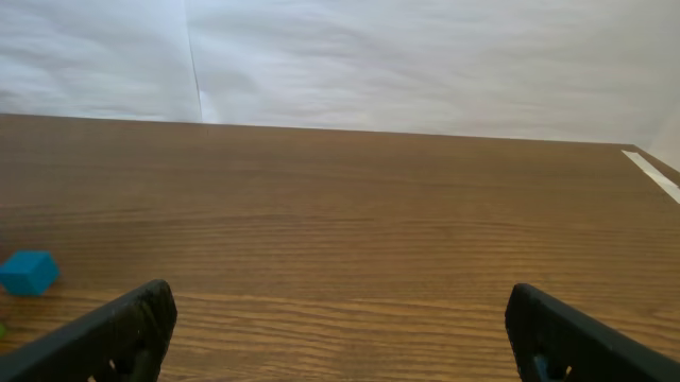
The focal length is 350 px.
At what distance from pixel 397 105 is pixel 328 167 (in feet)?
0.633

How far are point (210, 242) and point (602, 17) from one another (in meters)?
0.660

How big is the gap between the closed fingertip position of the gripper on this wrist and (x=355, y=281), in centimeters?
24.1

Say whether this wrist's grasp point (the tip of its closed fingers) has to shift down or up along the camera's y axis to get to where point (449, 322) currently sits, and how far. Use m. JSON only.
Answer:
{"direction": "down", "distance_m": 0.080}

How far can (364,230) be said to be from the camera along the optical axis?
1.316ft

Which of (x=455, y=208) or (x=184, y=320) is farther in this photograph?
(x=455, y=208)

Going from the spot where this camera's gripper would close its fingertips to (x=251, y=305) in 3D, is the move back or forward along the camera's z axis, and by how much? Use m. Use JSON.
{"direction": "forward", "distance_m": 0.205}

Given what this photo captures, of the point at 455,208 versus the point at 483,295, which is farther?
the point at 455,208

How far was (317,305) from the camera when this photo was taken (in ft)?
1.011

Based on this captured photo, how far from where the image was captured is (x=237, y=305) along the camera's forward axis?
0.996 feet

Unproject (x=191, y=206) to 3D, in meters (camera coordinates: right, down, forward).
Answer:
(-0.178, 0.014, 0.423)

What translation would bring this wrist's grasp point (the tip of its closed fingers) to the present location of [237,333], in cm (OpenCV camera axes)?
(-8.2, 8.2, 18.0)

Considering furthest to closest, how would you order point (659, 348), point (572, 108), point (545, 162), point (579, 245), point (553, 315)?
point (572, 108), point (545, 162), point (579, 245), point (659, 348), point (553, 315)

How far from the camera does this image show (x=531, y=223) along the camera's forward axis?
43.0 cm

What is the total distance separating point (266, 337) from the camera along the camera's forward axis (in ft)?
0.911

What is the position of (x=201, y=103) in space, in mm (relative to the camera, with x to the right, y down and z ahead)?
(-243, -162, 615)

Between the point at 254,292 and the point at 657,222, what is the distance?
0.510m

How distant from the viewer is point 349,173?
1.683 ft

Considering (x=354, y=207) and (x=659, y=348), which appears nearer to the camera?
(x=659, y=348)

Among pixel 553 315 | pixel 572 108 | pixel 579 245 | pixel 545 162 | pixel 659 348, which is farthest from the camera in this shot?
pixel 572 108

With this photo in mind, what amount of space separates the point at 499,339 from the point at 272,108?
19.66 inches

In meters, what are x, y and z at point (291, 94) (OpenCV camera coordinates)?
(-0.081, -0.174, 0.607)

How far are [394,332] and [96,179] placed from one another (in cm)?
43.0

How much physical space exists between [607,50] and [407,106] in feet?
1.091

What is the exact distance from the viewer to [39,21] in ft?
1.775

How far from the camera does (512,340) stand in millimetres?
94

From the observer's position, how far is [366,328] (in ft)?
0.952
